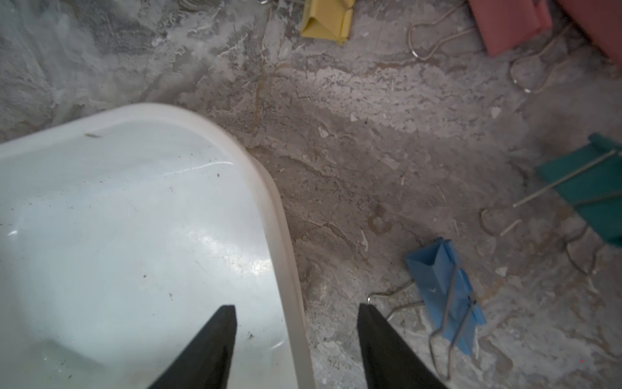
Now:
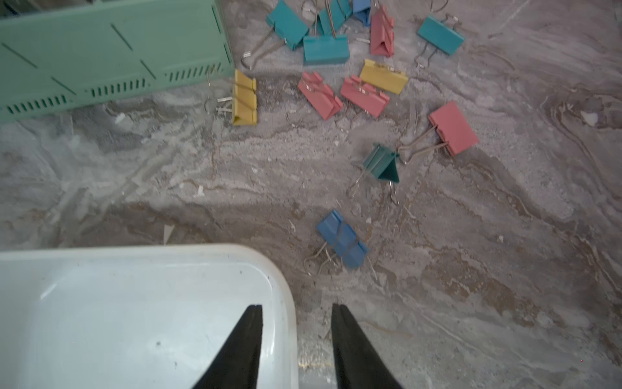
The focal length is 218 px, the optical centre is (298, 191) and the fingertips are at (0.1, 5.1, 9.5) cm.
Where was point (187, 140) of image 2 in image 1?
[221, 53]
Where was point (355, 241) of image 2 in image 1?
[466, 299]
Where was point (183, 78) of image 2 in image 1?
out of view
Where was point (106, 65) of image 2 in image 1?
out of view
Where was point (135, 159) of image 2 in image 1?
[143, 72]
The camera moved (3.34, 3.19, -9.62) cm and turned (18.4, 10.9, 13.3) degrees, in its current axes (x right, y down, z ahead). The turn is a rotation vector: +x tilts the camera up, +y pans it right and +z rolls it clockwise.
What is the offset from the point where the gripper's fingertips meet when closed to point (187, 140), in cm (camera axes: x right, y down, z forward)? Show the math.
Match in image 1: (221, 53)
Lens distortion: small
Corrected for the turn = (221, 53) rotated by (-18.4, -10.9, -13.3) degrees = (162, 153)
Shift in x = 162 - 187 = -25 px
Pixels from centre = 162 - 298 = -136 px
Depth = (focal length * move right - pixels from centre * move ahead) / shift = (218 * 3.34 - (-136) * (-9.62)) / (-25) = (728.12 - 1308.32) / (-25) = -580.2 / (-25) = 23.2 cm
Right of the camera ≈ -11.7 cm
Down from the camera ≈ -5.1 cm
From the fingertips = (right, down, depth) - fingertips = (-11.7, -5.1, 23.2) - (0.1, 5.1, 9.5) = (-11.8, -10.2, 13.7) cm
Between the fingers? no
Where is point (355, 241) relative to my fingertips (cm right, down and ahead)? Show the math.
Match in image 1: (466, 299)
Lens distortion: small
Corrected for the turn = (466, 299) rotated by (-18.4, -10.9, -13.3) degrees = (461, 337)
Shift in x = 461 - 355 = 106 px
Pixels from centre = 461 - 298 = 163 px
Depth = (focal length * move right - pixels from centre * move ahead) / shift = (218 * 3.34 - 163 * (-9.62)) / 106 = (728.12 - (-1568.06)) / 106 = 2296.18 / 106 = 21.7 cm
Right of the camera ≈ 5.6 cm
Down from the camera ≈ 4.6 cm
From the fingertips = (right, down, depth) - fingertips = (5.6, 4.6, 21.7) - (0.1, 5.1, 9.5) = (5.5, -0.5, 12.2) cm
Between the fingers? no
